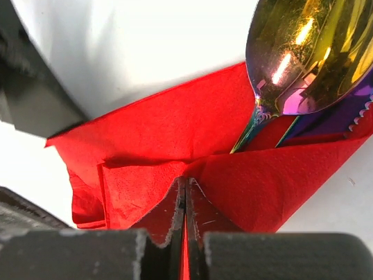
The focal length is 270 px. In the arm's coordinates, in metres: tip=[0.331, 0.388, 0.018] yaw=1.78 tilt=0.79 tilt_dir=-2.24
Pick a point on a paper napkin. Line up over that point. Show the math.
Paper napkin: pixel (151, 137)
Going straight down, the gripper lands at: (186, 182)
Gap right in the image ≈ -0.024 m
Gap up in the image ≈ 0.022 m
Image right, in the arm's axes = (cos(yaw), sin(yaw)) = (cos(1.78), sin(1.78)) = (-0.208, 0.978)
Image up, in the arm's axes = (-sin(yaw), cos(yaw)) = (-0.978, -0.208)
Move = gap right × image right + gap up × image up = -0.024 × (-0.208, 0.978) + 0.022 × (-0.978, -0.208) = (-0.017, -0.028) m
New position = tip + move = (0.331, 0.388) + (-0.017, -0.028) = (0.314, 0.360) m
Distance to move = √((-0.017)² + (-0.028)²) = 0.033 m
Lined up before the move (within 0.02 m)? 0.033 ≥ 0.02, so no
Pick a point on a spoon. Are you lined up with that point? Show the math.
Spoon: pixel (320, 42)
Going straight down, the gripper lands at: (186, 182)
Gap right in the image ≈ 0.061 m
Gap up in the image ≈ 0.069 m
Image right, in the arm's axes = (cos(yaw), sin(yaw)) = (cos(1.78), sin(1.78)) = (-0.208, 0.978)
Image up, in the arm's axes = (-sin(yaw), cos(yaw)) = (-0.978, -0.208)
Move = gap right × image right + gap up × image up = 0.061 × (-0.208, 0.978) + 0.069 × (-0.978, -0.208) = (-0.080, 0.045) m
New position = tip + move = (0.331, 0.388) + (-0.080, 0.045) = (0.251, 0.433) m
Distance to move = √((-0.080)² + 0.045²) = 0.092 m
Lined up (within 0.02 m)? 0.092 ≥ 0.02, so no
